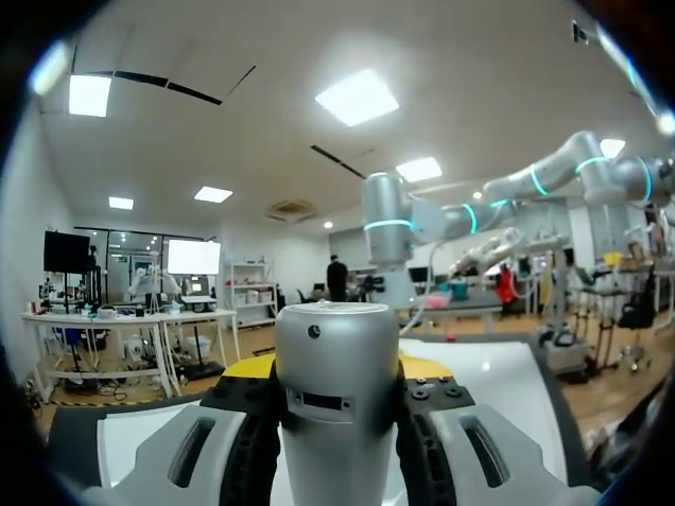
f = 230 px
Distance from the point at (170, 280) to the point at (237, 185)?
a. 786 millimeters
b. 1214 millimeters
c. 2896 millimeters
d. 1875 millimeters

d.

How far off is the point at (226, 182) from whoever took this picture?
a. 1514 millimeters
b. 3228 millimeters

b.

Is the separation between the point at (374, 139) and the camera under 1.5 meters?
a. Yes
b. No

b.

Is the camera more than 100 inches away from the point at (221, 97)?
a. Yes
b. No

b.

